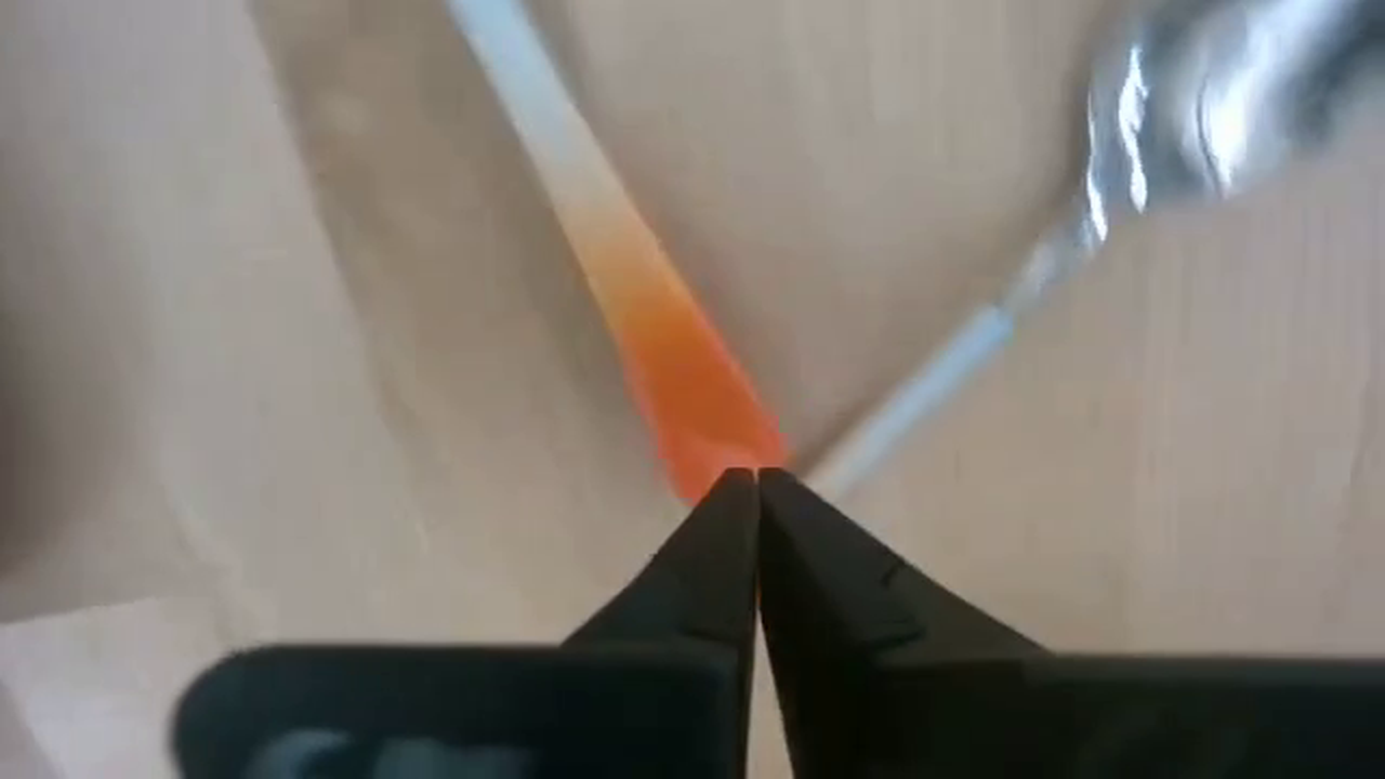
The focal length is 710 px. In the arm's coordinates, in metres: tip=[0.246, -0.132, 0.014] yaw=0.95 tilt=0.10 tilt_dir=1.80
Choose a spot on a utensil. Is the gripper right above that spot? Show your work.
Utensil: pixel (708, 420)
Spot straight below the gripper: (740, 457)
Offset right in the picture ≈ -0.007 m
Offset up in the picture ≈ 0.008 m
Picture right, in the arm's axes = (cos(yaw), sin(yaw)) = (cos(0.95), sin(0.95)) = (0.582, 0.813)
Picture up, in the arm's axes = (-sin(yaw), cos(yaw)) = (-0.813, 0.582)
Move = offset right × picture right + offset up × picture up = -0.007 × (0.582, 0.813) + 0.008 × (-0.813, 0.582) = (-0.011, -0.001) m
Goal = tip + move = (0.246, -0.132) + (-0.011, -0.001) = (0.235, -0.133) m
Length of the move = √((-0.011)² + (-0.001)²) = 0.011 m
Lined up (within 0.02 m)? 0.011 < 0.02, so yes
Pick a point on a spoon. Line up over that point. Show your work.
Spoon: pixel (1223, 72)
Spot straight below the gripper: (740, 457)
Offset right in the picture ≈ 0.079 m
Offset up in the picture ≈ 0.066 m
Picture right, in the arm's axes = (cos(yaw), sin(yaw)) = (cos(0.95), sin(0.95)) = (0.582, 0.813)
Picture up, in the arm's axes = (-sin(yaw), cos(yaw)) = (-0.813, 0.582)
Move = offset right × picture right + offset up × picture up = 0.079 × (0.582, 0.813) + 0.066 × (-0.813, 0.582) = (-0.008, 0.103) m
Goal = tip + move = (0.246, -0.132) + (-0.008, 0.103) = (0.238, -0.029) m
Length of the move = √((-0.008)² + 0.103²) = 0.103 m
Lined up already (within 0.02 m)? 0.103 ≥ 0.02, so no
